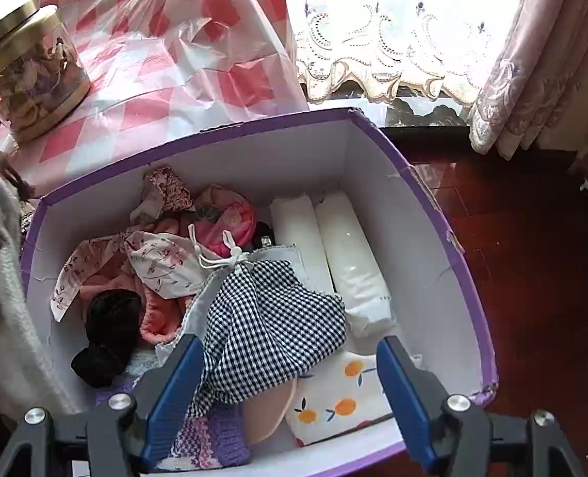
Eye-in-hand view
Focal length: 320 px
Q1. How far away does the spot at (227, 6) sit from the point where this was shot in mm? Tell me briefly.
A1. Maybe 282 millimeters.

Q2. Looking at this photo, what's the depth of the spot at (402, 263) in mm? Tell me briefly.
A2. It's about 252 millimeters away.

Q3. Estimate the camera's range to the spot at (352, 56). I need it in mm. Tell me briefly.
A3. The spot at (352, 56) sits about 903 millimeters away.

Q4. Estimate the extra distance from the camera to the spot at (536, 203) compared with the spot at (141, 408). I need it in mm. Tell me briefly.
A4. Estimated 883 millimeters.

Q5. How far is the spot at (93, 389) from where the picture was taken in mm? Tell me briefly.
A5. Estimated at 219 millimeters.

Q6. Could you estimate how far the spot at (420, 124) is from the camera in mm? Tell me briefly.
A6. Somewhere near 1034 millimeters.

